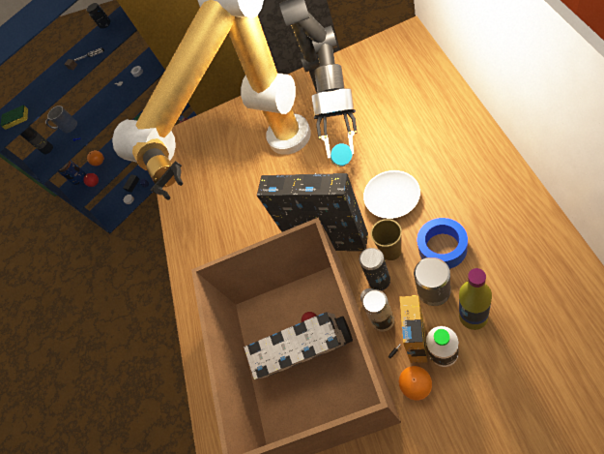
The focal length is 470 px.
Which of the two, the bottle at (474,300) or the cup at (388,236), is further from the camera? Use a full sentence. Of the bottle at (474,300) and the cup at (388,236), the one sitting further away is the cup.
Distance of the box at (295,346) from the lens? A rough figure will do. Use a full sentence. The box at (295,346) has a depth from the camera of 38 inches.
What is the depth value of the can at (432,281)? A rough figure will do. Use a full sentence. Along the camera's viewing axis, the can at (432,281) is 38 inches out.
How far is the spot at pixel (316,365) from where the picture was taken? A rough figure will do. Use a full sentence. The z-distance from the camera to the spot at pixel (316,365) is 42 inches.
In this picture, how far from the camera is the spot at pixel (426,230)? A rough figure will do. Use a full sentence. The spot at pixel (426,230) lies at roughly 43 inches from the camera.
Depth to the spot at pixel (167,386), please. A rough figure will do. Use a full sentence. The scene depth at the spot at pixel (167,386) is 80 inches.
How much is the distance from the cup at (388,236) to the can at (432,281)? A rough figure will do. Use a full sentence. The estimated distance from the can at (432,281) to the cup at (388,236) is 8 inches.
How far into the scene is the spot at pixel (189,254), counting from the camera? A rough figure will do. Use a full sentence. The camera is separated from the spot at pixel (189,254) by 52 inches.
